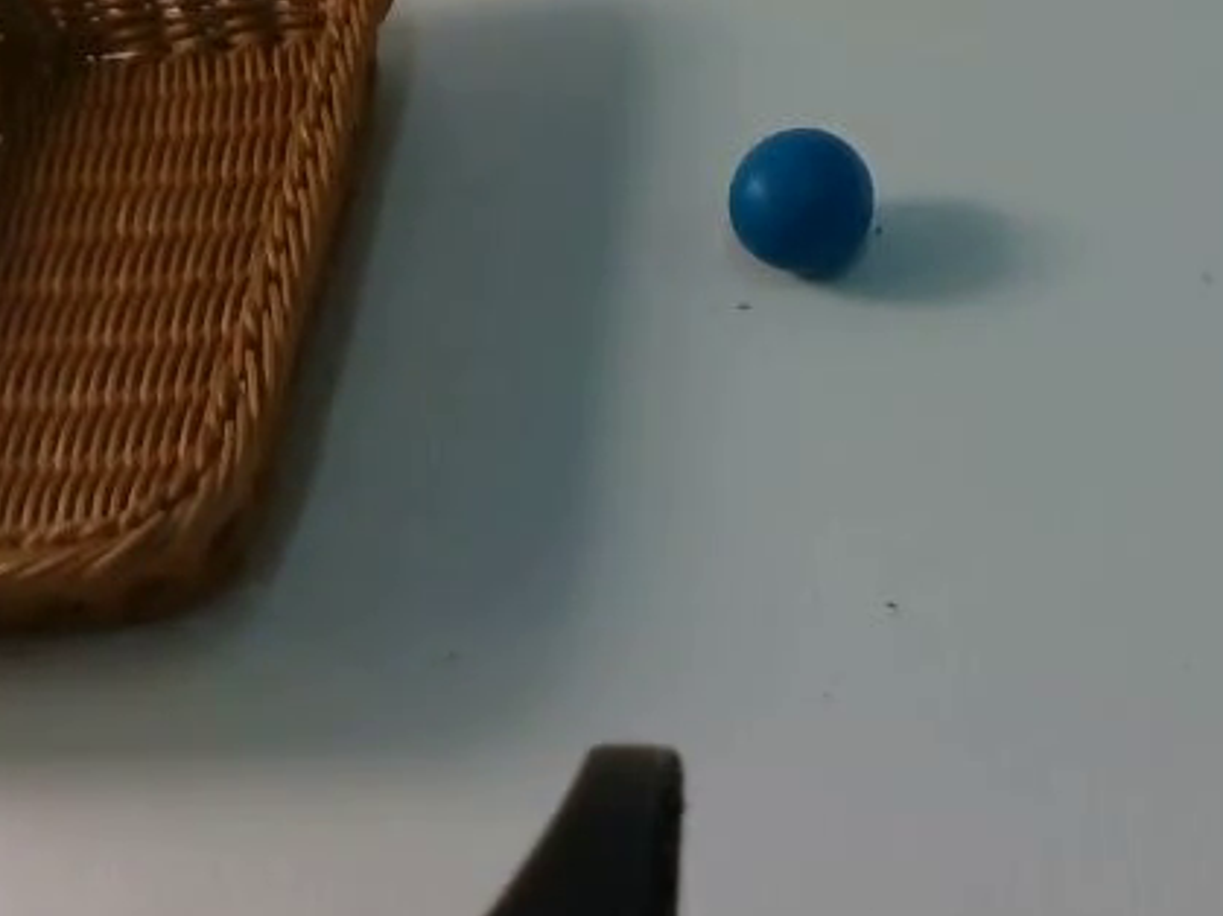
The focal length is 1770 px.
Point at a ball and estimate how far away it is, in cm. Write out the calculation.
Position in the image: (801, 199)
Endpoints: (737, 167), (870, 233)
Apparent size = √((870 − 737)² + (233 − 167)²) = 148 px
Real size ≈ 4.4 cm
Depth = focal length × real size ÷ apparent size = 1770 × 4.4 ÷ 148 = 52.6 cm
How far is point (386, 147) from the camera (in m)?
0.613
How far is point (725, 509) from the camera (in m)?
0.487
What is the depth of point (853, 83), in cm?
59.8
